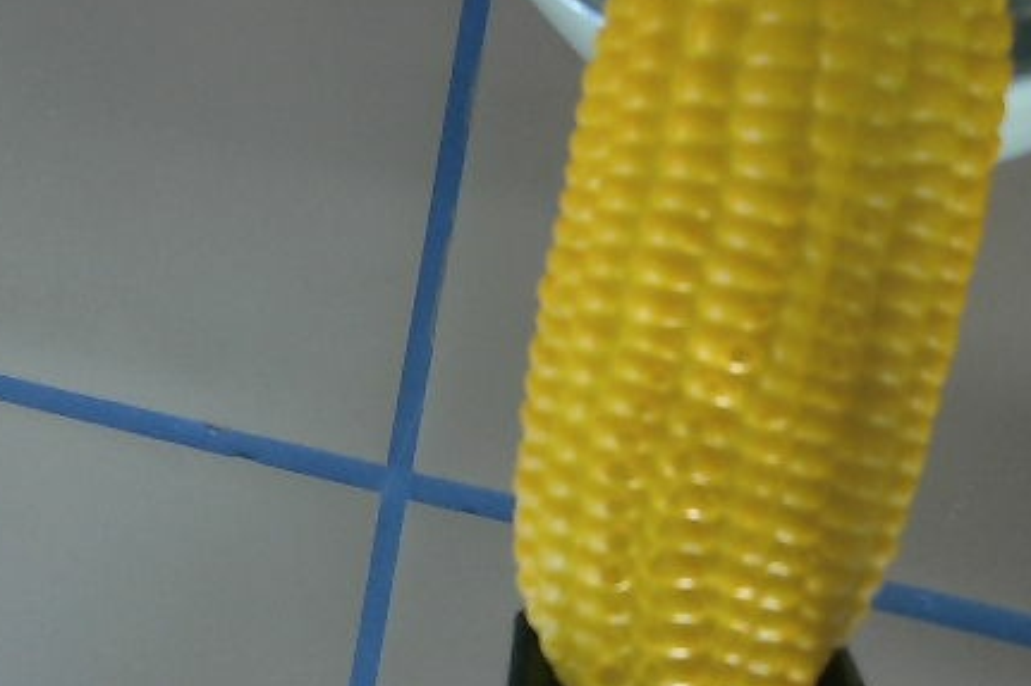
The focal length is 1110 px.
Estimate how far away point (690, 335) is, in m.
0.129
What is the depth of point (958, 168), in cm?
12.8
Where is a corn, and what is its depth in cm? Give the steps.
Location: (764, 245)
Opposite edges: (537, 329), (935, 412)
Span in pixels = sqrt((935 - 537)**2 + (412 - 329)**2) = 407 px
Real span ~ 4.9 cm
Depth = focal length * real span / span in pixels = 1110 * 4.9 / 407 = 13.4 cm
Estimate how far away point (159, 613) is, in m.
0.405
